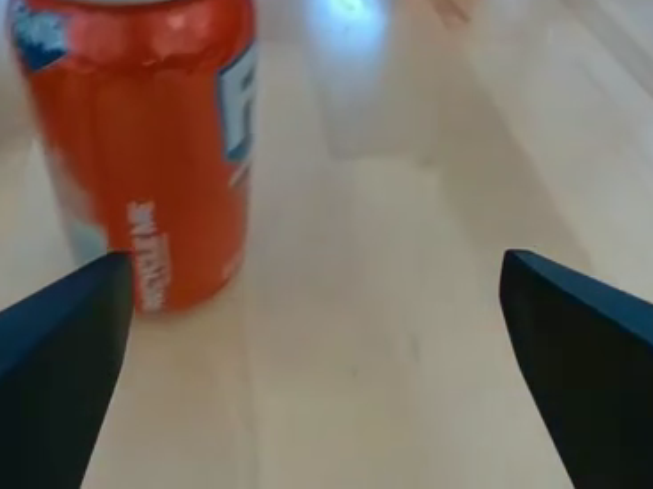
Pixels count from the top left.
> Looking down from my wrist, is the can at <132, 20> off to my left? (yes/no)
yes
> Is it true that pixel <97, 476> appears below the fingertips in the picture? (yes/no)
yes
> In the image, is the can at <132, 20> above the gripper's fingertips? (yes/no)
yes
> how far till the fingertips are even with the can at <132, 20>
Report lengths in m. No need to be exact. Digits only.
0.04
